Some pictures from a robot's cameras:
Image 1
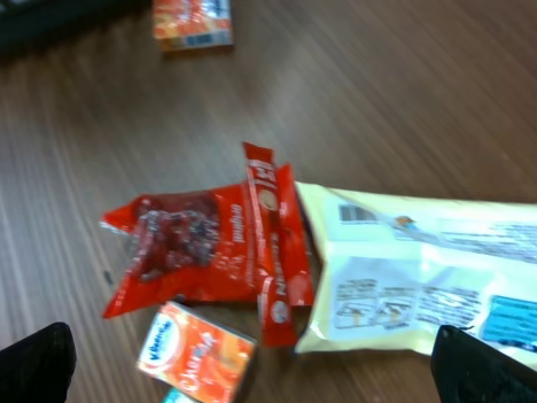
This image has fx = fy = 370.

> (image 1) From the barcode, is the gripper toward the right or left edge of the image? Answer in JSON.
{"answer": "left"}
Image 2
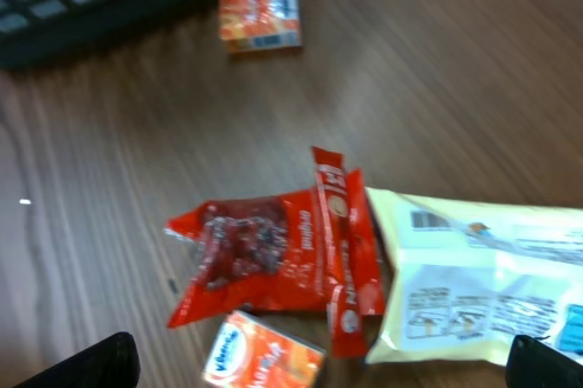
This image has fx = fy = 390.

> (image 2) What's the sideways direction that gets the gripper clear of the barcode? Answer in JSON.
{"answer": "left"}
